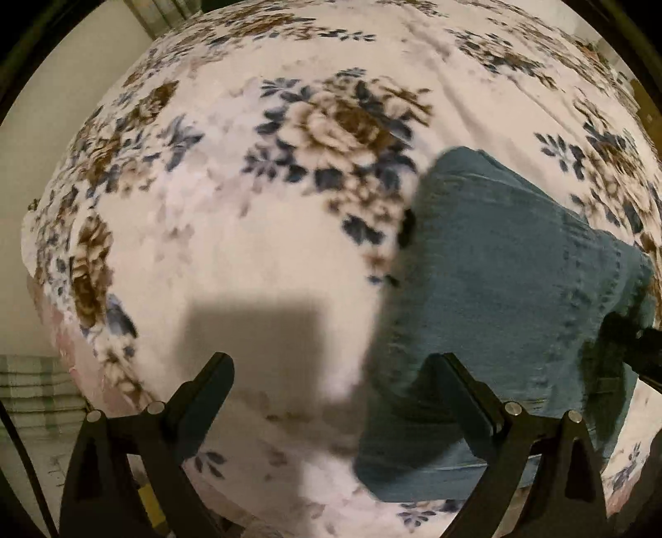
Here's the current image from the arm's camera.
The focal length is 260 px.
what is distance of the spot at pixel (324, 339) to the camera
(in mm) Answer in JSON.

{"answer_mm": 195}

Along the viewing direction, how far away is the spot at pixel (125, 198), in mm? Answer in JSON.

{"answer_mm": 257}

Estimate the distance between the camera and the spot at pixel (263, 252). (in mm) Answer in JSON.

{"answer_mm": 213}

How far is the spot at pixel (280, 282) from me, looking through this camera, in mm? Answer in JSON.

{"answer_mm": 207}

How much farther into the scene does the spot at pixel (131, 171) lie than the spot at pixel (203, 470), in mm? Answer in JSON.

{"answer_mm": 81}

